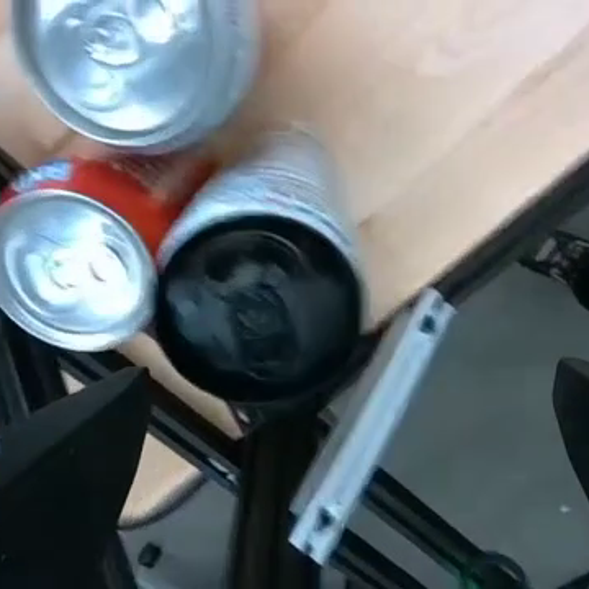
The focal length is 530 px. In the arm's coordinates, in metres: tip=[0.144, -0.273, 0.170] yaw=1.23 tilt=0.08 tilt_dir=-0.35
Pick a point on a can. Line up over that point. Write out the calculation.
Can: pixel (262, 313)
Going straight down, the gripper lands at: (333, 331)
Error right in the picture ≈ -0.018 m
Error up in the picture ≈ 0.004 m
Picture right, in the arm's axes = (cos(yaw), sin(yaw)) = (cos(1.23), sin(1.23)) = (0.334, 0.942)
Picture up, in the arm's axes = (-sin(yaw), cos(yaw)) = (-0.942, 0.334)
Move = error right × picture right + error up × picture up = -0.018 × (0.334, 0.942) + 0.004 × (-0.942, 0.334) = (-0.010, -0.016) m
New position = tip + move = (0.144, -0.273) + (-0.010, -0.016) = (0.134, -0.289) m
Length of the move = √((-0.010)² + (-0.016)²) = 0.019 m
Lined up already (within 0.02 m)? 0.019 < 0.02, so yes
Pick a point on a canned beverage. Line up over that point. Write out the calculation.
Canned beverage: pixel (80, 221)
Going straight down, the gripper lands at: (333, 331)
Error right in the picture ≈ -0.074 m
Error up in the picture ≈ 0.017 m
Picture right, in the arm's axes = (cos(yaw), sin(yaw)) = (cos(1.23), sin(1.23)) = (0.334, 0.942)
Picture up, in the arm's axes = (-sin(yaw), cos(yaw)) = (-0.942, 0.334)
Move = error right × picture right + error up × picture up = -0.074 × (0.334, 0.942) + 0.017 × (-0.942, 0.334) = (-0.041, -0.064) m
New position = tip + move = (0.144, -0.273) + (-0.041, -0.064) = (0.103, -0.337) m
Length of the move = √((-0.041)² + (-0.064)²) = 0.076 m
Lined up already (within 0.02 m)? 0.076 ≥ 0.02, so no
